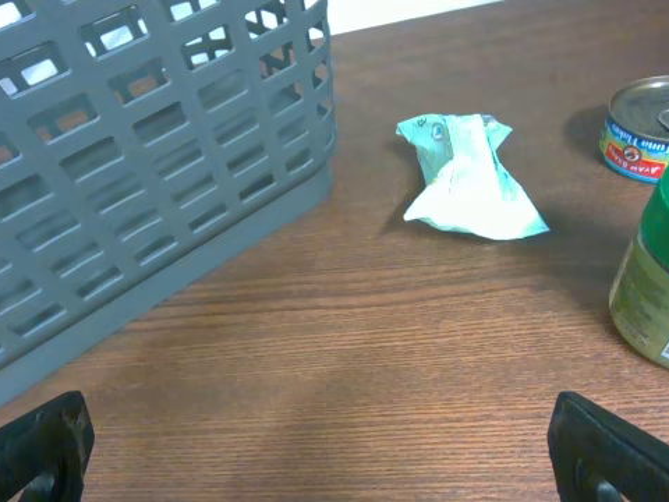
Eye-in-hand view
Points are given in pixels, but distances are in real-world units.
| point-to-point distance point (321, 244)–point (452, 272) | 91 millimetres |
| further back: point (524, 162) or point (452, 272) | point (524, 162) |
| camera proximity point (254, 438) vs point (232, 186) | point (254, 438) |
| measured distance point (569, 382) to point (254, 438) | 159 millimetres |
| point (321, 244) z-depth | 316 millimetres |
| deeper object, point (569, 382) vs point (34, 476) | point (569, 382) |
